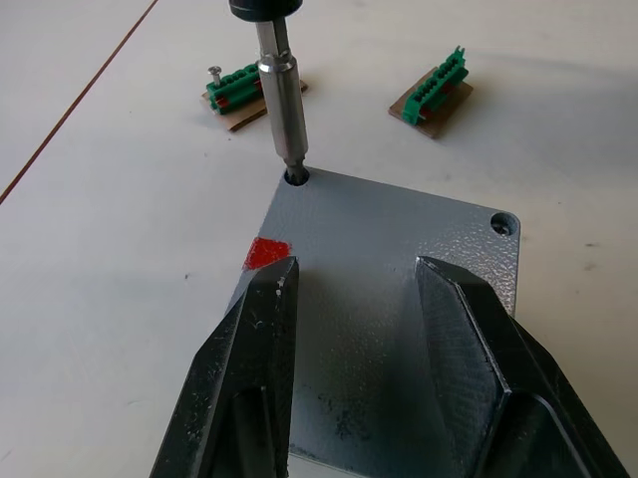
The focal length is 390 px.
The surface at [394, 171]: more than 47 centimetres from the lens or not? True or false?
false

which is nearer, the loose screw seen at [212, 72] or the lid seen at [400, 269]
the lid

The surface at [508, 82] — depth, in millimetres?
217 millimetres

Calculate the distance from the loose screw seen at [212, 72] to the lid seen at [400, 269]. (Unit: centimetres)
14.1 centimetres

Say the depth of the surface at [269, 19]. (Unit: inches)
3.0 inches

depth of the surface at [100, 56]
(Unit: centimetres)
22.6 centimetres

